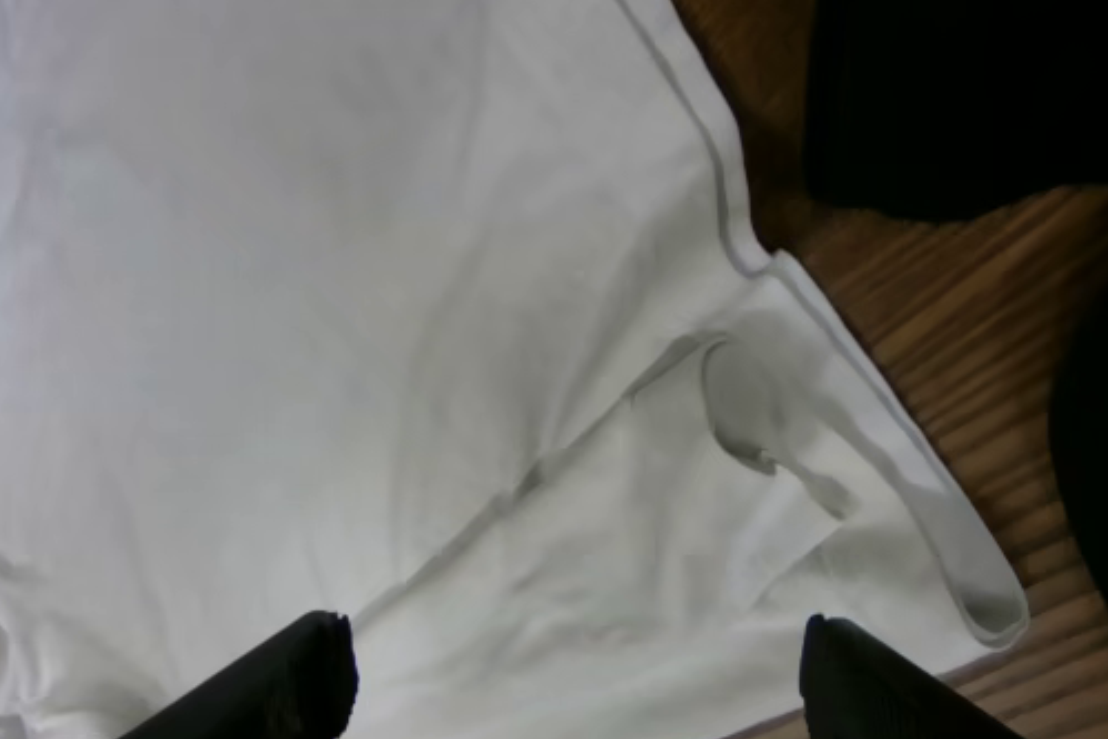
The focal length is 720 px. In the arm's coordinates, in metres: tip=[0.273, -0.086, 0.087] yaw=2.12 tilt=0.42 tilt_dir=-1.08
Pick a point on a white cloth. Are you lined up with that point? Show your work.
White cloth: at (320, 305)
Where the gripper would land: (745, 380)
Error right in the image ≈ -0.137 m
Error up in the image ≈ 0.002 m
Image right, in the arm's axes = (cos(yaw), sin(yaw)) = (cos(2.12), sin(2.12)) = (-0.522, 0.853)
Image up, in the arm's axes = (-sin(yaw), cos(yaw)) = (-0.853, -0.522)
Move = error right × image right + error up × image up = -0.137 × (-0.522, 0.853) + 0.002 × (-0.853, -0.522) = (0.070, -0.118) m
Target = tip + move = (0.273, -0.086) + (0.070, -0.118) = (0.343, -0.204) m
Length of the move = √(0.070² + (-0.118)²) = 0.137 m
Lined up (within 0.02 m)? 0.137 ≥ 0.02, so no
